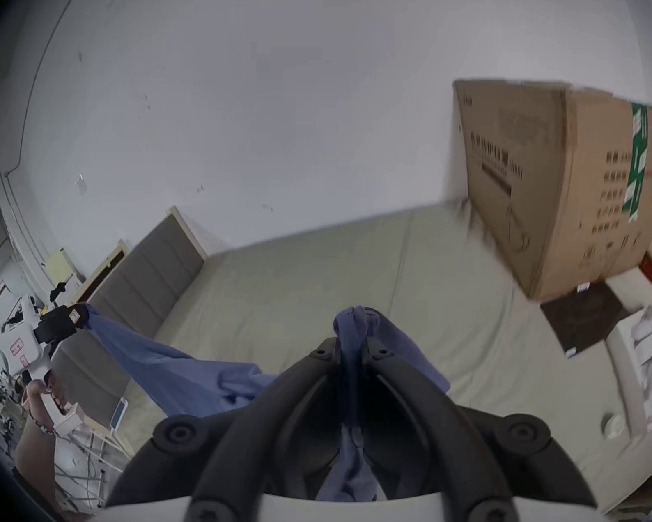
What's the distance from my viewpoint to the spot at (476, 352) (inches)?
I'd say 16.9 in.

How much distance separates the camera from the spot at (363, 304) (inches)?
Roughly 26.2 in from the viewpoint.

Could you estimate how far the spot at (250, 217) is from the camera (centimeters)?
Estimated at 109.4 cm.

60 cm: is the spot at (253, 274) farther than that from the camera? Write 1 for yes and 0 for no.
1

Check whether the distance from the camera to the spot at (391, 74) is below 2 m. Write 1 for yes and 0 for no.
1

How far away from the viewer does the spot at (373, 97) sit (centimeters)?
Maybe 70.2 cm.

